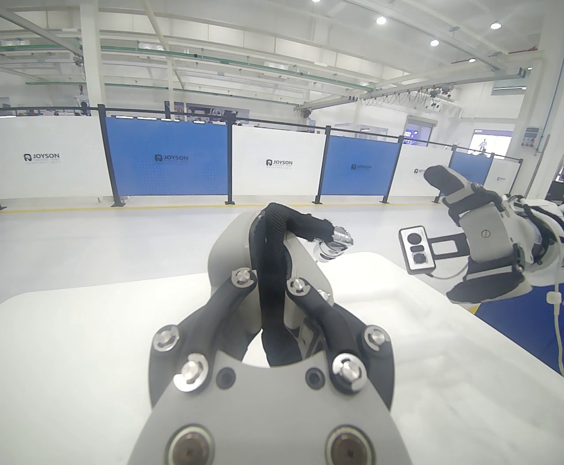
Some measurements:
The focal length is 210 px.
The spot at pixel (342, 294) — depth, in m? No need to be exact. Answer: 0.50 m
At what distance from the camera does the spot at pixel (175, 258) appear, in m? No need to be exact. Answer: 1.79 m
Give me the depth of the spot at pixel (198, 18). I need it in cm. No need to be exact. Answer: 347 cm
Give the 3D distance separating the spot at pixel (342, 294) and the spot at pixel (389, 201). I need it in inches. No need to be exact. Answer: 156 in
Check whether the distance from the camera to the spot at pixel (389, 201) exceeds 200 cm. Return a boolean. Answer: true
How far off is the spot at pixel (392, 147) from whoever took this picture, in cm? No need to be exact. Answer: 339 cm
